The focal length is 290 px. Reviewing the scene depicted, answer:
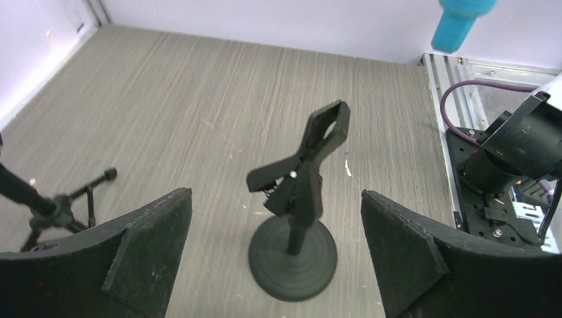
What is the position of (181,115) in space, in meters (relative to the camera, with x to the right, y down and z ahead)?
(-0.168, -0.076, 0.482)

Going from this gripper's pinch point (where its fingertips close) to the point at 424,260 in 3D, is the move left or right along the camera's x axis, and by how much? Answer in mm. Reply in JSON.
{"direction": "right", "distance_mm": 45}

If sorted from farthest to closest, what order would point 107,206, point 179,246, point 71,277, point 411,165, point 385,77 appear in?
1. point 385,77
2. point 411,165
3. point 107,206
4. point 179,246
5. point 71,277

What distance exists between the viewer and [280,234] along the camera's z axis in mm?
357

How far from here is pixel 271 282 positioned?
1.081 feet

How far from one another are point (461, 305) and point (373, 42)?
0.607 meters

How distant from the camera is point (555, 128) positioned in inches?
11.55

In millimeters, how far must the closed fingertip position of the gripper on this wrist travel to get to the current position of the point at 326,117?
52

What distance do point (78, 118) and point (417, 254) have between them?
0.544 meters

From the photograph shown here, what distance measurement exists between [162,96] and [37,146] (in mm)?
201

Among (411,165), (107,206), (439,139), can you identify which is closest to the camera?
(107,206)

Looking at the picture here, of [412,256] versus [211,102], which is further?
[211,102]

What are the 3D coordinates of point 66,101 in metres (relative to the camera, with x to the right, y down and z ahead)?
(-0.371, -0.102, 0.491)

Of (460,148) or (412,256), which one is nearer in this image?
(412,256)

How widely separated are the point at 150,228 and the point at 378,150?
409 mm

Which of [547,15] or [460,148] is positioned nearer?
[460,148]

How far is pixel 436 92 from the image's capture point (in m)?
0.539

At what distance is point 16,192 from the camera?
24.4 cm

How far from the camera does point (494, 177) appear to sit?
14.70 inches

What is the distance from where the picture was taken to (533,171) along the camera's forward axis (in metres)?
0.316

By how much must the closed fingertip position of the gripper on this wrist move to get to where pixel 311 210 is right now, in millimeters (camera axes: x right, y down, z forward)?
(20, 11, 16)

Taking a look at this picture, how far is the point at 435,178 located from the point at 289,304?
0.926 feet

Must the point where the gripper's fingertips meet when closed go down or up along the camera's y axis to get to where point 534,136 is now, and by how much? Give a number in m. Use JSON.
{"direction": "up", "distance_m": 0.043}

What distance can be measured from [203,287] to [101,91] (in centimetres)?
39.8

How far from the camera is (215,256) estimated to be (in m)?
0.354

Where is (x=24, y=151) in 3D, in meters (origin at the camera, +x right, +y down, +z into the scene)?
(-0.389, -0.014, 0.429)

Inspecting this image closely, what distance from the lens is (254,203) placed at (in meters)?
0.396
